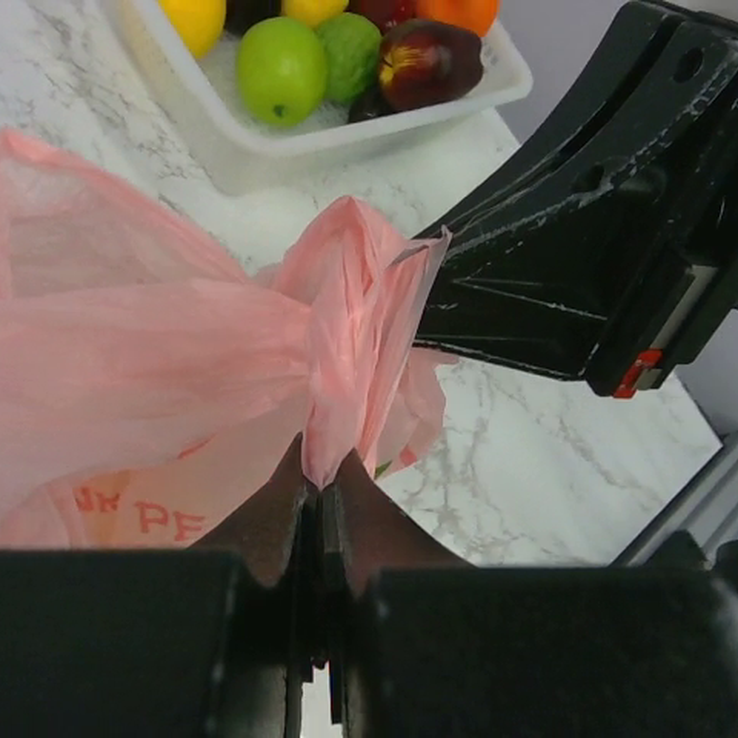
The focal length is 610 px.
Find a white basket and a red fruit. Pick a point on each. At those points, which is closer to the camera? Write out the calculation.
White basket: pixel (245, 154), depth ≈ 43.0 cm
Red fruit: pixel (429, 57), depth ≈ 47.9 cm
Comparison: 43.0 < 47.9
Closer to the camera: white basket
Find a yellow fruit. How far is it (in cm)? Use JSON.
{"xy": [203, 37], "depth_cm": 48.7}
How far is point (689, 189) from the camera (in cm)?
15.5
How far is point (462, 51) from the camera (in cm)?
48.6
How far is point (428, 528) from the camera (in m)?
0.459
